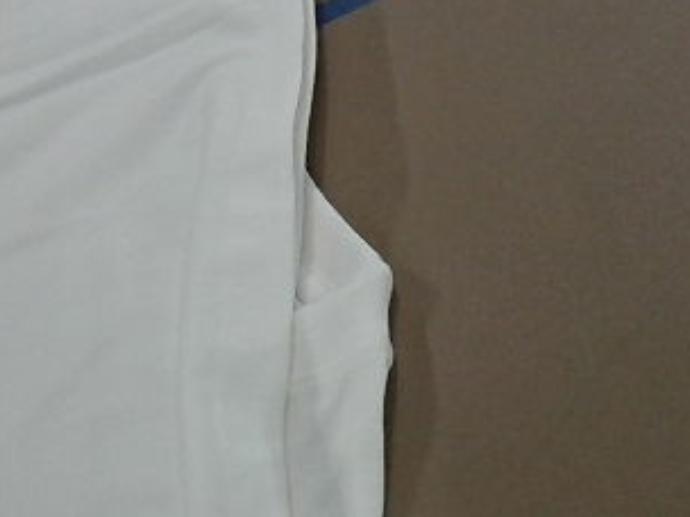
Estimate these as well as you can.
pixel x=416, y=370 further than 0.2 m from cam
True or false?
true
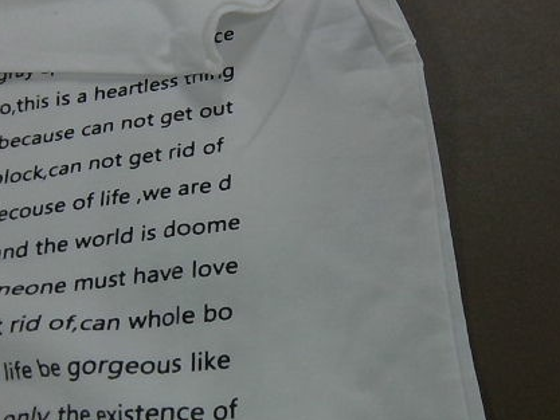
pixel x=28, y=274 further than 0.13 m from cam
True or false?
true
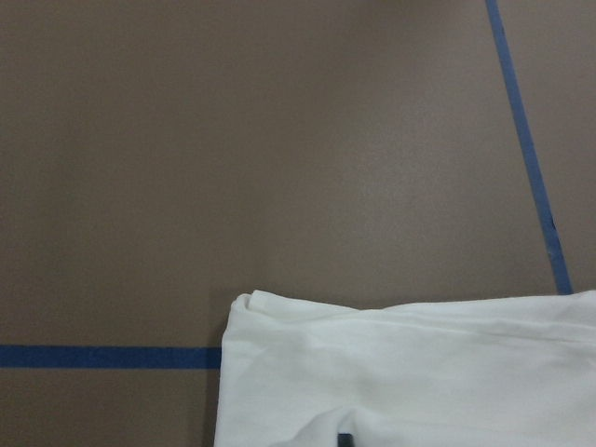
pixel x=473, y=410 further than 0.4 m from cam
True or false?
false
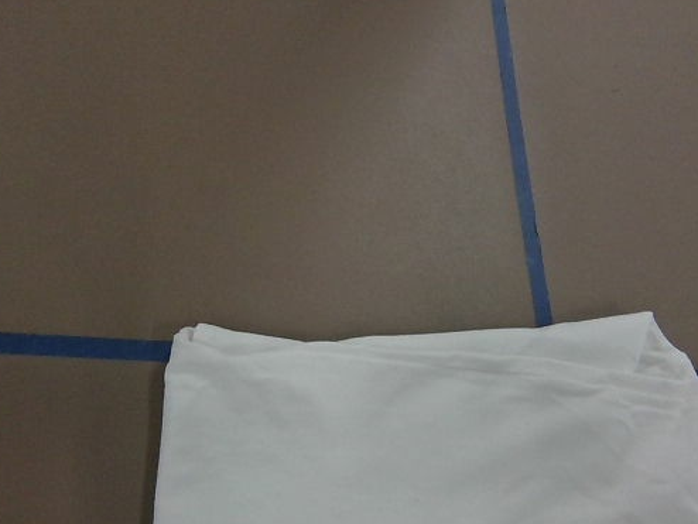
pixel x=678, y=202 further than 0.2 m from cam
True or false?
true
